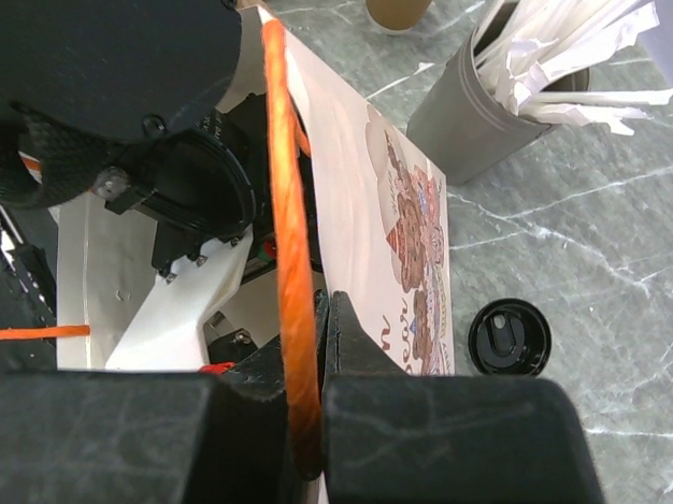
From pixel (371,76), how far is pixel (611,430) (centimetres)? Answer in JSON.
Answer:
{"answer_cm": 47.1}
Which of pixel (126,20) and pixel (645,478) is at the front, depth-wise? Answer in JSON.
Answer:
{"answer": "pixel (126,20)"}
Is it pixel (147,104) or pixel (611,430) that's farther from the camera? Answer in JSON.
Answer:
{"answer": "pixel (611,430)"}
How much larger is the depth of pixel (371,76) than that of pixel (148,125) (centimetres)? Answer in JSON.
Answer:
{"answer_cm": 38.1}
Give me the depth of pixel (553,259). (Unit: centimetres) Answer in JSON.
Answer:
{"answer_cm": 47.1}
